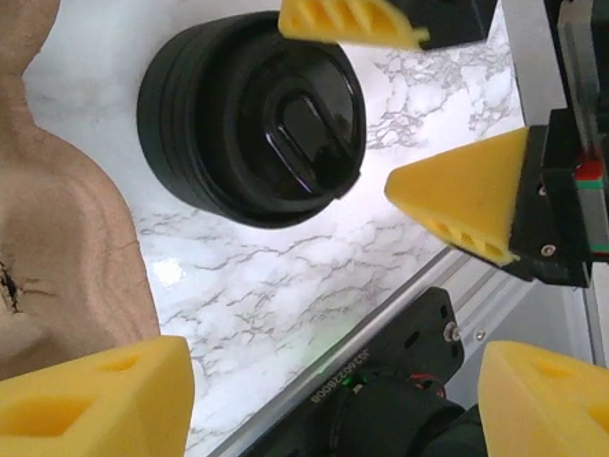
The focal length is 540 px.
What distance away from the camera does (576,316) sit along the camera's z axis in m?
0.527

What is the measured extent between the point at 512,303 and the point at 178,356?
0.404m

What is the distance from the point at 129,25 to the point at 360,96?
0.102 m

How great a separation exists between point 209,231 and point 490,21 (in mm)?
175

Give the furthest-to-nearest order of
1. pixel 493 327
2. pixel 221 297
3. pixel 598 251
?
pixel 493 327 > pixel 221 297 > pixel 598 251

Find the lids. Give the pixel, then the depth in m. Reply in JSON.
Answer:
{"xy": [253, 120], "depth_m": 0.197}

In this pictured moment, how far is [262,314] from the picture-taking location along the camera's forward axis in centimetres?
28.7

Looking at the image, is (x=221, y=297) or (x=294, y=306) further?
(x=294, y=306)

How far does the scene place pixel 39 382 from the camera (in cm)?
7.6

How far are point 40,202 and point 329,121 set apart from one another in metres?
0.112

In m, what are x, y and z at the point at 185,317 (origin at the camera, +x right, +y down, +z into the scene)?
(-0.056, 0.042, 0.259)

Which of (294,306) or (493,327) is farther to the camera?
(493,327)

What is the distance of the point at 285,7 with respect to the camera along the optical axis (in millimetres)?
148

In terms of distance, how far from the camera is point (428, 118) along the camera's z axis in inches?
13.69

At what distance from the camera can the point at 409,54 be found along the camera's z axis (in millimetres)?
329

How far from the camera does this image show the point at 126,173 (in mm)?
232

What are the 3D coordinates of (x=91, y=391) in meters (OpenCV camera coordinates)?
(-0.028, 0.022, 0.074)

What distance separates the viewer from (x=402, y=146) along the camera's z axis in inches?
13.20
